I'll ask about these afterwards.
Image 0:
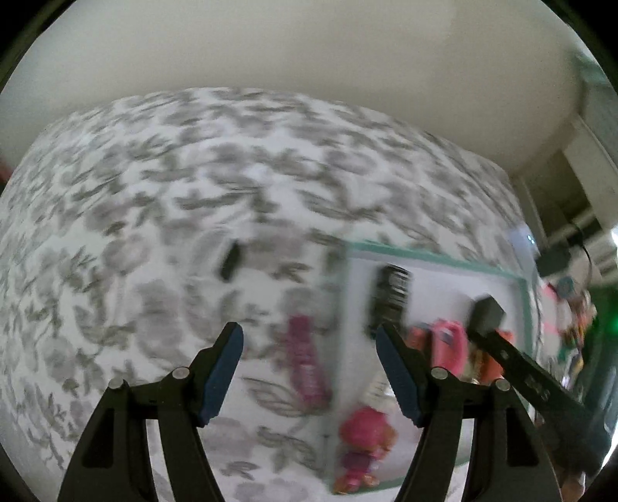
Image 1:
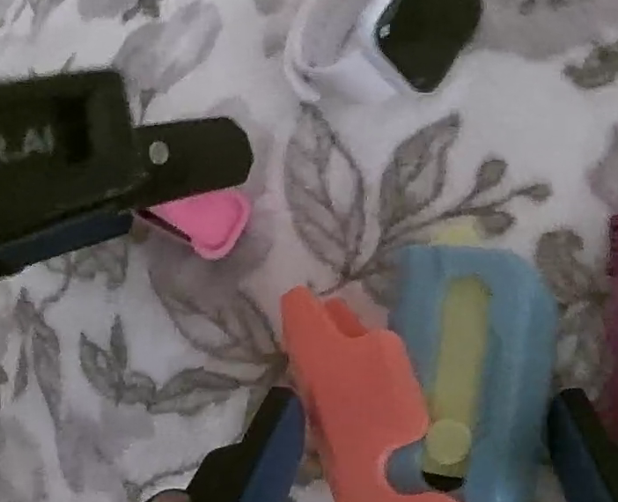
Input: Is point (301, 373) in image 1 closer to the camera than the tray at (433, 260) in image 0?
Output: Yes.
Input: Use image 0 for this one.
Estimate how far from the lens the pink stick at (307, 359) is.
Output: 19.0 cm.
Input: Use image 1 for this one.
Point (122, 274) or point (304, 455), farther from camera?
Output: Point (122, 274).
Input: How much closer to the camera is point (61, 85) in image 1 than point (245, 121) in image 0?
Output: 21.3 cm.
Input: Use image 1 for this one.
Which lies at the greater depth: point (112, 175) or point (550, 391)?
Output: Point (550, 391).
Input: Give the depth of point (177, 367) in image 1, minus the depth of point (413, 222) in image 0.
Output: -9.4 cm.
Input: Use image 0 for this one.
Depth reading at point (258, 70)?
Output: 31.1 cm.
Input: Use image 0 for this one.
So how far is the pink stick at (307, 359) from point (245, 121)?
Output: 31.4 cm.
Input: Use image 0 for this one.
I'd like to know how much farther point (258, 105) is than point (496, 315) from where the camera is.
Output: 9.7 cm.
